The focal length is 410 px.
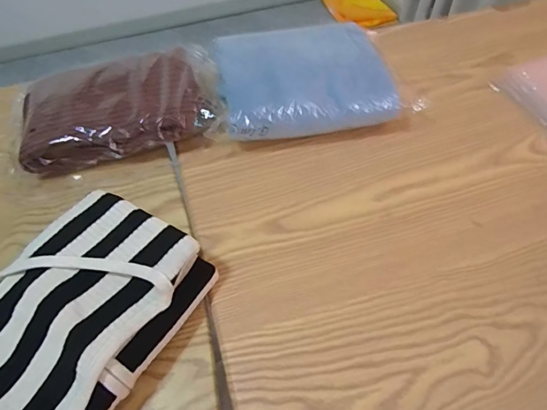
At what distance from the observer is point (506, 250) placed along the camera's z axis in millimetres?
449

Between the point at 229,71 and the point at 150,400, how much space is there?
1.241ft

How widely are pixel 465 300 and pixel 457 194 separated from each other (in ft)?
0.431

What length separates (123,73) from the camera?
1.724 ft

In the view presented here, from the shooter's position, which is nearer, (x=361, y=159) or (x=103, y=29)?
(x=361, y=159)

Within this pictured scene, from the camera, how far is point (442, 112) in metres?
0.566

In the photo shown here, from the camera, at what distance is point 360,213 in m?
0.478

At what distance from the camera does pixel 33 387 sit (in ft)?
1.126

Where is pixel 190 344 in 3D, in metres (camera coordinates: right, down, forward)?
(-0.081, 0.136, 0.407)

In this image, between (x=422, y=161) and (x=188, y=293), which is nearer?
(x=188, y=293)

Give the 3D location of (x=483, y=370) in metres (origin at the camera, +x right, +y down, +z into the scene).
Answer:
(0.194, 0.152, 0.383)

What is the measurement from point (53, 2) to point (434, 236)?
1.726 meters

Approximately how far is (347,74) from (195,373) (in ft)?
1.233

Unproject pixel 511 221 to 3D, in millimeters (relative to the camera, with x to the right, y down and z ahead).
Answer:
(273, 19, 468)

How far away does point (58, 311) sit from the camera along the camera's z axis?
36.2cm

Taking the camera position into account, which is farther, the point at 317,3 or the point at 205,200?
the point at 317,3

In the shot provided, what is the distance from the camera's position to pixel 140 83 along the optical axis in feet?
1.726

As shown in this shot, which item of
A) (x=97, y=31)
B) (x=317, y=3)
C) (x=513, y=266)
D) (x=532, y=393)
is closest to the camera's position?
(x=532, y=393)

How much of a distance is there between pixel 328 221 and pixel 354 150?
114mm

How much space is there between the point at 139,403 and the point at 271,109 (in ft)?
1.098

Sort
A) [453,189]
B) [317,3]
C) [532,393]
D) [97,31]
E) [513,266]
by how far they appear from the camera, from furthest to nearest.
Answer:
1. [317,3]
2. [97,31]
3. [453,189]
4. [513,266]
5. [532,393]

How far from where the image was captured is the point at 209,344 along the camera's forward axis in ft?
1.340

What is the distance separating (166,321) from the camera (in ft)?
1.251
